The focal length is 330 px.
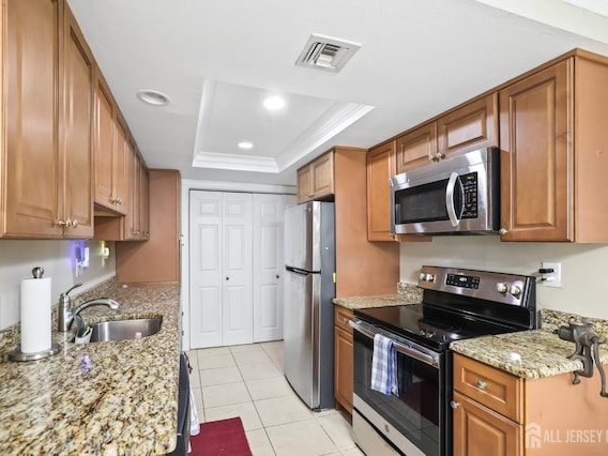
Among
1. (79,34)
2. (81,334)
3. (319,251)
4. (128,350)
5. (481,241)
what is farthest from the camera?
(319,251)

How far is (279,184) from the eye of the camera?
14.5 feet

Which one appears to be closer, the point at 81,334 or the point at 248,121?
the point at 81,334

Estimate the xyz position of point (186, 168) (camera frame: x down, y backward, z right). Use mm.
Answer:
(-617, -3428, -1219)

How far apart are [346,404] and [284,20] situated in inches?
97.7

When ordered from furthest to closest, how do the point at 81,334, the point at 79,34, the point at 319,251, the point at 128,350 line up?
1. the point at 319,251
2. the point at 81,334
3. the point at 128,350
4. the point at 79,34

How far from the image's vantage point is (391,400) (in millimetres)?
1921

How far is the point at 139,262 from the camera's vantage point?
3.46 meters

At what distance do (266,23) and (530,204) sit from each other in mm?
1378

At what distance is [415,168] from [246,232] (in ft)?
8.69

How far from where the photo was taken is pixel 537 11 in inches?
46.1

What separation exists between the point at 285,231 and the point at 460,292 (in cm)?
171

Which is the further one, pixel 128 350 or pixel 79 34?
pixel 128 350

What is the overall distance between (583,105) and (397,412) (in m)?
1.73

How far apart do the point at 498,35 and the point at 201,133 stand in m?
2.12

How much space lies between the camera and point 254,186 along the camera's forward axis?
434cm

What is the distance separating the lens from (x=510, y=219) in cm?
165

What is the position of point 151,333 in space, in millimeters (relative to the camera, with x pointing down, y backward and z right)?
(659, -2059, -955)

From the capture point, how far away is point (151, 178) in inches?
138

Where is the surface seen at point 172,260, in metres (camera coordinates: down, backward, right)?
(0.35, -3.57, -1.42)

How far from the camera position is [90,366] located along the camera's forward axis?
1.17 metres

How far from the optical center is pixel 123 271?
3411 mm

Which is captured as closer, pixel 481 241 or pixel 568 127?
pixel 568 127
